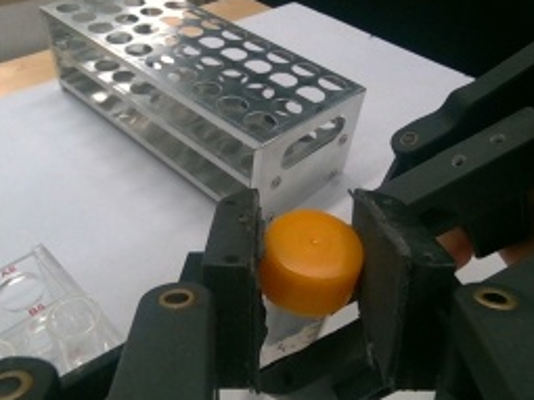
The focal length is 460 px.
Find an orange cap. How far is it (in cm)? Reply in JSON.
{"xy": [310, 264], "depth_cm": 9.1}
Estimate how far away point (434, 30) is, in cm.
104.5
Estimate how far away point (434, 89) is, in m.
0.460
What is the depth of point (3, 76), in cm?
44.9
